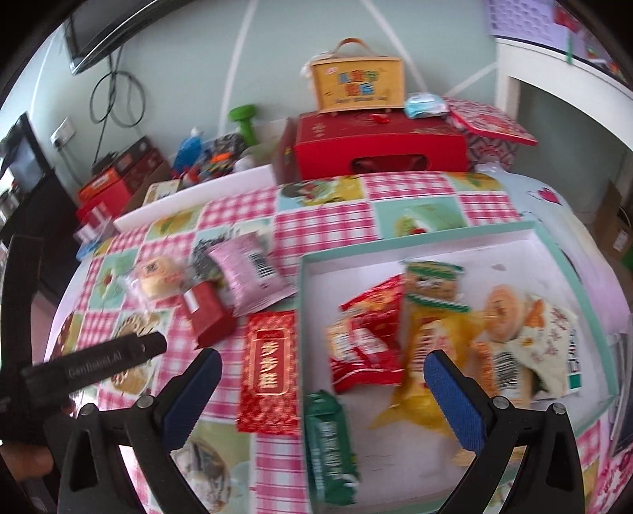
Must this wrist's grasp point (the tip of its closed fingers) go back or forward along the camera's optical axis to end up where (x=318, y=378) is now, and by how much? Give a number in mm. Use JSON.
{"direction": "forward", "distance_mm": 55}

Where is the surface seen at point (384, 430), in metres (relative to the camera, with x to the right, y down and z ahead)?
(0.047, 0.111, 0.149)

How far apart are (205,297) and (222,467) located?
0.541 feet

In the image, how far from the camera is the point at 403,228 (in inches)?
10.37

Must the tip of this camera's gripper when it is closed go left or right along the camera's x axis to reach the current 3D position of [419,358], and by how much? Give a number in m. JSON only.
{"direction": "right", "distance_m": 0.060}

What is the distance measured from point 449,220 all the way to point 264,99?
53.8 cm

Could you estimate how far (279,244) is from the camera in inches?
11.01

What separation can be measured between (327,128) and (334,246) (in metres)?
0.297

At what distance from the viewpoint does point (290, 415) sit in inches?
6.44

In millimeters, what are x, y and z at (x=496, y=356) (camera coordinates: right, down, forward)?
(123, 55, 131)

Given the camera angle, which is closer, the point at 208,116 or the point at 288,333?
the point at 288,333

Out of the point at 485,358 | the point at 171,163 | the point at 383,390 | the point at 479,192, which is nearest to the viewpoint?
the point at 485,358

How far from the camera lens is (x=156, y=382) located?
199mm

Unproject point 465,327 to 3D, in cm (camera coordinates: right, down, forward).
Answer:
(9.9, 3.4, 14.3)

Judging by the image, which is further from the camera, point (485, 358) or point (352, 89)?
point (352, 89)

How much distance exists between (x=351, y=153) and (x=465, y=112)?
29.0cm

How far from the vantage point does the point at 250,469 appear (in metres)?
0.143

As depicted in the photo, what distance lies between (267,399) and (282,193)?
0.266 meters

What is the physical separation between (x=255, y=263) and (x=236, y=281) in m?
0.025

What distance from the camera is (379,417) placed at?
0.512 ft

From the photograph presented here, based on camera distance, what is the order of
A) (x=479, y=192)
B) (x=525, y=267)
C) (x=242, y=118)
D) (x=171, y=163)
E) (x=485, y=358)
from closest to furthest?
(x=485, y=358) < (x=525, y=267) < (x=479, y=192) < (x=242, y=118) < (x=171, y=163)

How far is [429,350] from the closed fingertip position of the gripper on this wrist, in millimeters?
67

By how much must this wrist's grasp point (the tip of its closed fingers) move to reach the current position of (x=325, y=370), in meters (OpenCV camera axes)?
(0.002, 0.038, 0.059)

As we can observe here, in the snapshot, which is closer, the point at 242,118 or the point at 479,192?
the point at 479,192

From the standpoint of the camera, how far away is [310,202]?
1.001 ft

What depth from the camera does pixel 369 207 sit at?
0.285m

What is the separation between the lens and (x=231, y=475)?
140 mm
